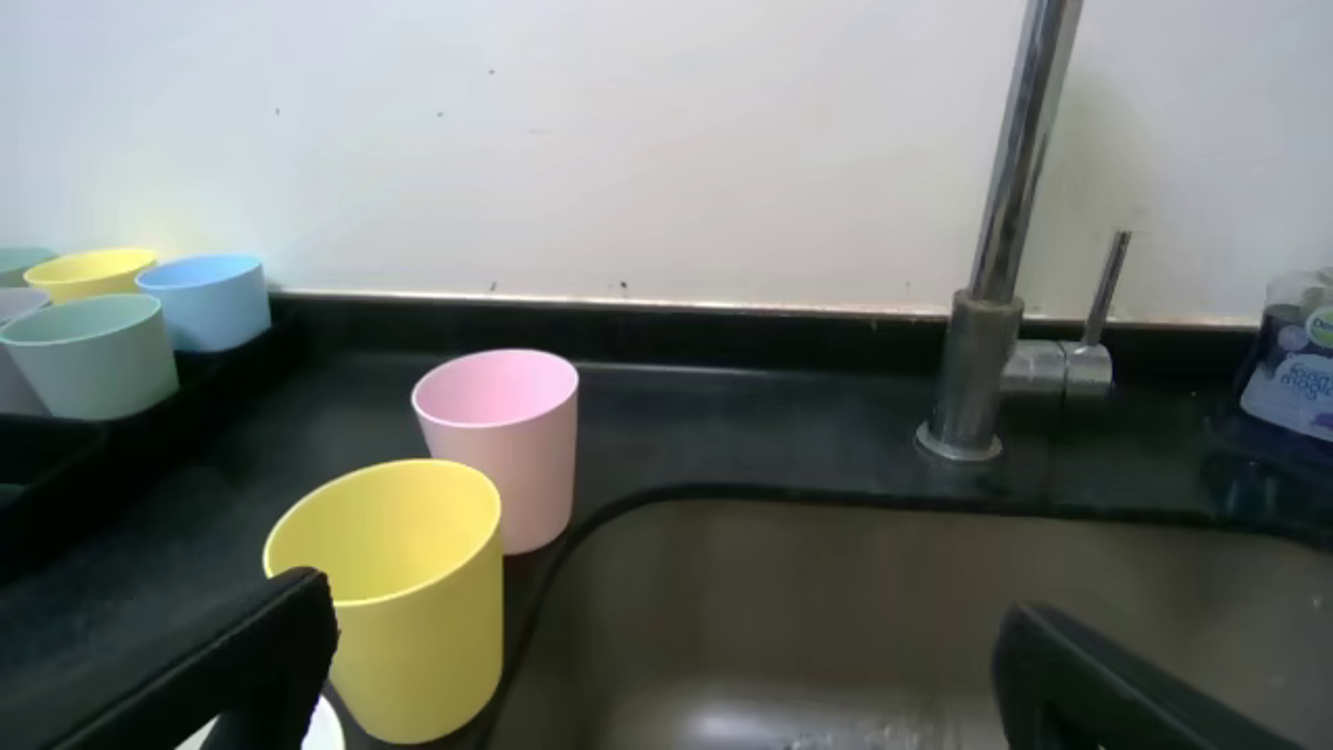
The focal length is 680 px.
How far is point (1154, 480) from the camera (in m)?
0.381
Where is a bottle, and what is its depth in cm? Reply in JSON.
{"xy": [1290, 365], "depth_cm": 39.2}
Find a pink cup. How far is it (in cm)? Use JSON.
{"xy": [500, 442], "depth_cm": 29.9}
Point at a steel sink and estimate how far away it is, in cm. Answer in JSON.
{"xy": [875, 623], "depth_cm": 38.5}
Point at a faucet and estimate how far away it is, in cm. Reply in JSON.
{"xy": [1000, 248], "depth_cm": 35.7}
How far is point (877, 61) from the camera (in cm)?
42.0
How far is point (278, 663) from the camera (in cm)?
8.3
